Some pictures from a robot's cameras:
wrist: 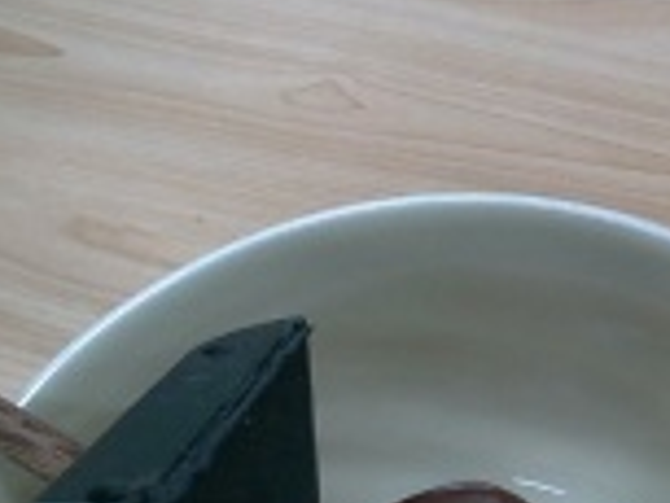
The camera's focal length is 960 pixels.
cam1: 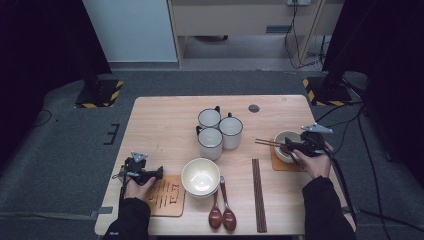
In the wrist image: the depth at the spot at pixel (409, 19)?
27.3 cm or so.
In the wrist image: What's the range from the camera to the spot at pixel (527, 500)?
15.5 cm from the camera.
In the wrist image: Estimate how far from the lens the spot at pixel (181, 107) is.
The camera is 26.1 cm from the spot at pixel (181, 107).
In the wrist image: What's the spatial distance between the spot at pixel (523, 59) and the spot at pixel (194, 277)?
Roughly 15.2 cm.
